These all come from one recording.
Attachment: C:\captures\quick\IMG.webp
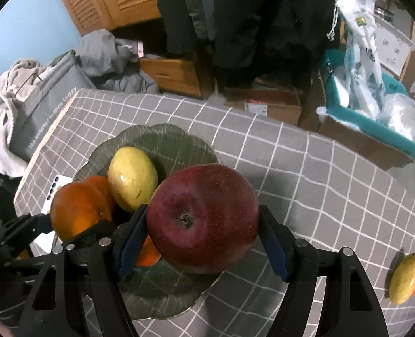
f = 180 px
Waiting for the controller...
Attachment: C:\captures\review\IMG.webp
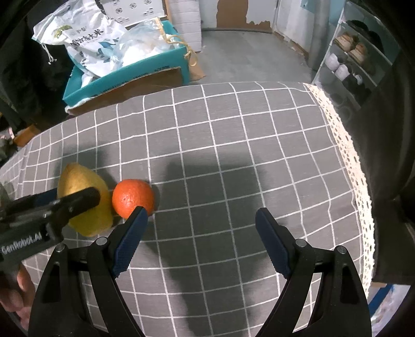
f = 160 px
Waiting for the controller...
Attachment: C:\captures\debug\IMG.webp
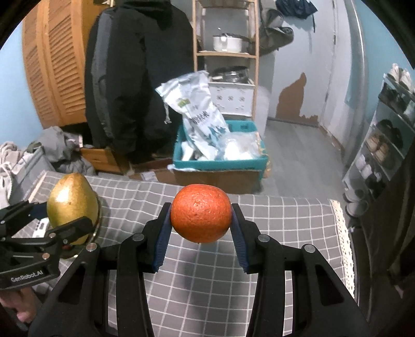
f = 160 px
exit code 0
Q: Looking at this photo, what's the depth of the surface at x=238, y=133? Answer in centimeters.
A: 55.9cm
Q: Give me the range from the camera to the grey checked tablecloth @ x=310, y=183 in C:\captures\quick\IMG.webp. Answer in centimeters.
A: 17.8cm
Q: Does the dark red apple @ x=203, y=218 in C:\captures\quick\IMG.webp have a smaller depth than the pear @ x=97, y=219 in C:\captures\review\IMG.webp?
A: Yes
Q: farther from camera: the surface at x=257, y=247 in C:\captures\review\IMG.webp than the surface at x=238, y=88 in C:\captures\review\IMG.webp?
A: No
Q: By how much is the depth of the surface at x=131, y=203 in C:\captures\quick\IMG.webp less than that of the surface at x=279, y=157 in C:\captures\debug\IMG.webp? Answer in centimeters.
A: 91.6cm
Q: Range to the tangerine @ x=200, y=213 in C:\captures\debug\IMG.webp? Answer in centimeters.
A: 9.3cm
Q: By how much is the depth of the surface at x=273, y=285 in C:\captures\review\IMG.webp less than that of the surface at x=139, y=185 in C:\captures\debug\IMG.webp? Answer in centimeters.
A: 31.2cm
